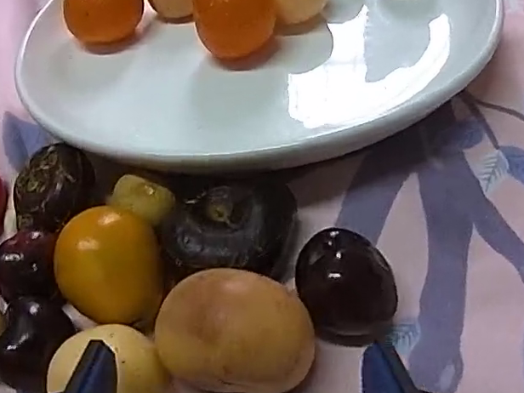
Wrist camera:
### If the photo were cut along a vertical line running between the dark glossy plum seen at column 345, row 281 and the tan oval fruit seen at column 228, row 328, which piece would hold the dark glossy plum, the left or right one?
right

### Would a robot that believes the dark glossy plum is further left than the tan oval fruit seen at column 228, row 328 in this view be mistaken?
yes

